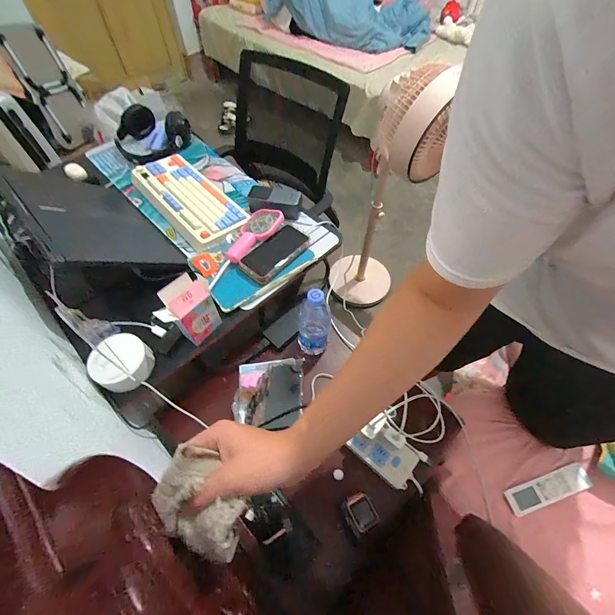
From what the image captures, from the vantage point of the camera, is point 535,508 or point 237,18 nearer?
point 535,508

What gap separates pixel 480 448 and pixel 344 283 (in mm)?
924

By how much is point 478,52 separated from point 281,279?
1.662 ft

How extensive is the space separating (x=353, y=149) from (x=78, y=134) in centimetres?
154.2

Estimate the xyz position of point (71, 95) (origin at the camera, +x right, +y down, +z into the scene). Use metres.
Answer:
(-1.220, -1.095, 1.597)

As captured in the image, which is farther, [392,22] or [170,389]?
[392,22]

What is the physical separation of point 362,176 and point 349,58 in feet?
2.035

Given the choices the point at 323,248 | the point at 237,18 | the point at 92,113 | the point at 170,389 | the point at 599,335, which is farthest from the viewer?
the point at 237,18

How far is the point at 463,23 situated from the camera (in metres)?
1.888

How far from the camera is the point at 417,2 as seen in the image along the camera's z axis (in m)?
1.904

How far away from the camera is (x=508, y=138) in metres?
0.193

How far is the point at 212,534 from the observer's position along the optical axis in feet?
0.893

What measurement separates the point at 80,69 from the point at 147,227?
1.527 meters

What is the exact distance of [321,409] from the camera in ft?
1.095

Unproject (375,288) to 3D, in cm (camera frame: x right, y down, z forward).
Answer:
(33.8, -9.6, 152.8)

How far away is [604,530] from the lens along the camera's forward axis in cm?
62.0

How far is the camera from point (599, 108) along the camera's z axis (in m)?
0.151

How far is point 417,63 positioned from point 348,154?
0.636 metres

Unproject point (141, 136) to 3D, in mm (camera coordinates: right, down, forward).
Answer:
(-491, -506, 915)

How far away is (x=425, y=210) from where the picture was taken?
71.16 inches

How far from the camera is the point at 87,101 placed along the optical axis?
1.667m

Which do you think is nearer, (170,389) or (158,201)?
(170,389)

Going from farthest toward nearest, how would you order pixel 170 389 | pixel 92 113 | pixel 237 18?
1. pixel 237 18
2. pixel 92 113
3. pixel 170 389
